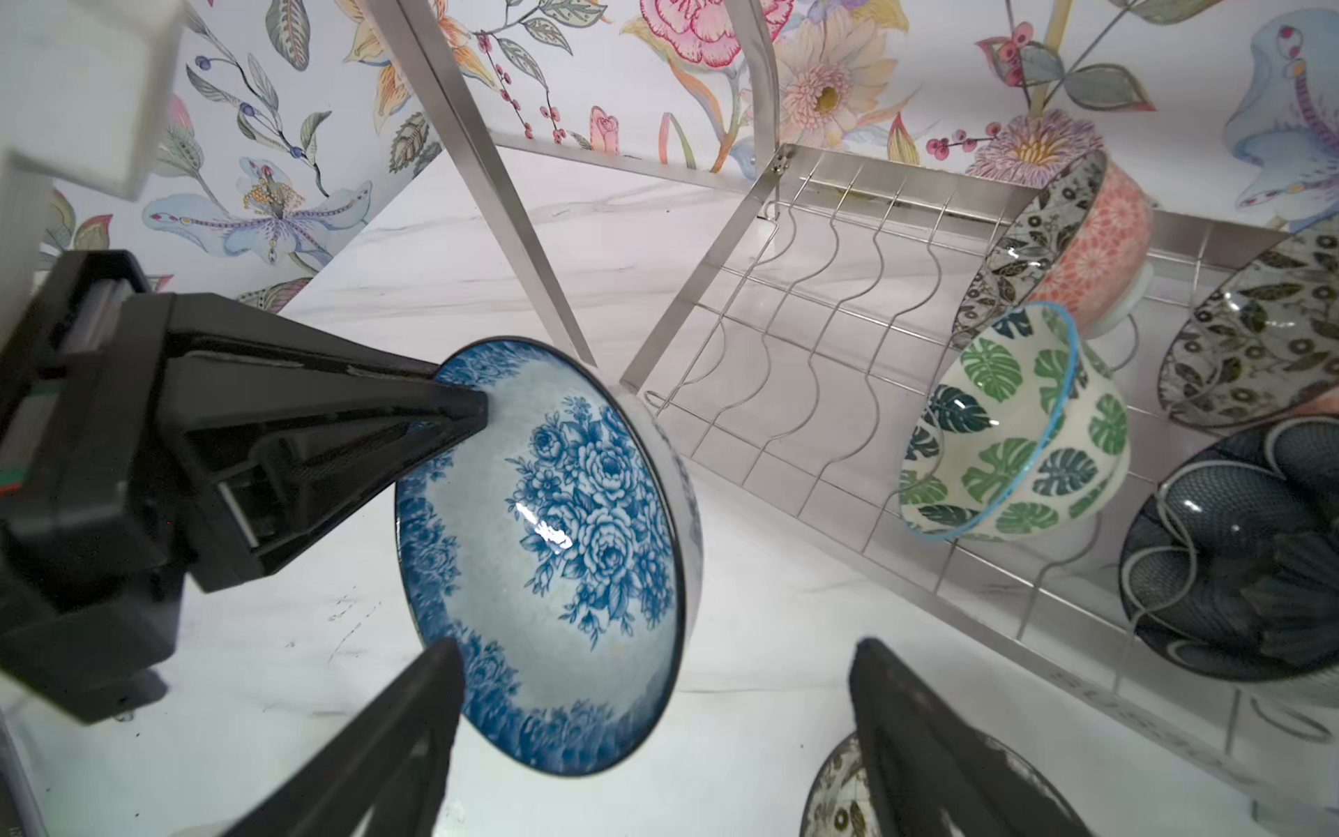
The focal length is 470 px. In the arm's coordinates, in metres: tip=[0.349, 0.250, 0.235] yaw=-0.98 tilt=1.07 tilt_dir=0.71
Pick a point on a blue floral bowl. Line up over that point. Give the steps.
Blue floral bowl: pixel (546, 524)
Going straight down, the gripper lands at: (675, 678)
Gap right in the picture ≈ -0.056 m
Gap up in the picture ≈ 0.053 m
Picture right, in the arm's axes = (cos(yaw), sin(yaw)) = (cos(-0.98), sin(-0.98)) = (0.557, -0.830)
Picture up, in the arm's axes = (-sin(yaw), cos(yaw)) = (0.830, 0.557)
Move = gap right × picture right + gap up × picture up = -0.056 × (0.557, -0.830) + 0.053 × (0.830, 0.557) = (0.013, 0.076) m
Target = tip + move = (0.349, 0.250) + (0.013, 0.076) = (0.362, 0.326) m
Length of the move = √(0.013² + 0.076²) = 0.077 m
Lined up already (within 0.02 m)? 0.077 ≥ 0.02, so no
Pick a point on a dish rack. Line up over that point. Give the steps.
Dish rack: pixel (792, 358)
Going straight down, the gripper lands at: (675, 678)
Gap right in the picture ≈ 0.075 m
Gap up in the picture ≈ 0.223 m
Picture right, in the arm's axes = (cos(yaw), sin(yaw)) = (cos(-0.98), sin(-0.98)) = (0.557, -0.830)
Picture up, in the arm's axes = (-sin(yaw), cos(yaw)) = (0.830, 0.557)
Move = gap right × picture right + gap up × picture up = 0.075 × (0.557, -0.830) + 0.223 × (0.830, 0.557) = (0.227, 0.062) m
Target = tip + move = (0.349, 0.250) + (0.227, 0.062) = (0.576, 0.312) m
Length of the move = √(0.227² + 0.062²) = 0.235 m
Lined up already (within 0.02 m)? 0.235 ≥ 0.02, so no
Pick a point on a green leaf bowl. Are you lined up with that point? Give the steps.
Green leaf bowl: pixel (973, 486)
Going straight down, the gripper lands at: (675, 678)
Gap right in the picture ≈ 0.154 m
Gap up in the picture ≈ 0.097 m
Picture right, in the arm's axes = (cos(yaw), sin(yaw)) = (cos(-0.98), sin(-0.98)) = (0.557, -0.830)
Picture up, in the arm's axes = (-sin(yaw), cos(yaw)) = (0.830, 0.557)
Move = gap right × picture right + gap up × picture up = 0.154 × (0.557, -0.830) + 0.097 × (0.830, 0.557) = (0.166, -0.074) m
Target = tip + move = (0.349, 0.250) + (0.166, -0.074) = (0.515, 0.176) m
Length of the move = √(0.166² + (-0.074)²) = 0.182 m
Lined up (within 0.02 m)? 0.182 ≥ 0.02, so no
